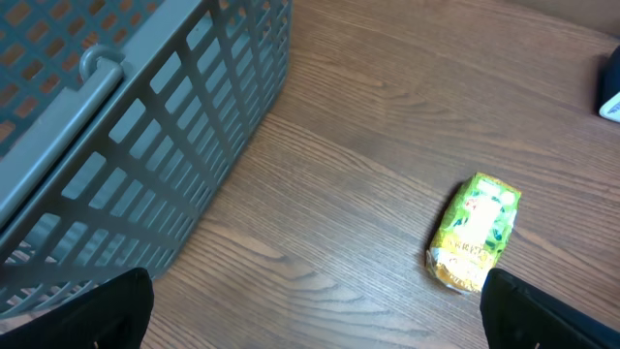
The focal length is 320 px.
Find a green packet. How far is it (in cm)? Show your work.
Pixel: (470, 240)
Edge pixels: (446, 284), (501, 181)
Apparent size = √((501 − 446)² + (284 − 181)²) = 117 px
True size ≈ 13.7 cm
Distance from the camera = focal length × true size ÷ apparent size = 320 × 13.7 ÷ 117 = 37.5 cm
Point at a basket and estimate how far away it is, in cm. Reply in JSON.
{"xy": [117, 165], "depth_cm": 17.9}
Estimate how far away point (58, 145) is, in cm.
12.7
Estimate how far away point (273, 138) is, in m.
0.429
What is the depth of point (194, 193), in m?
0.311
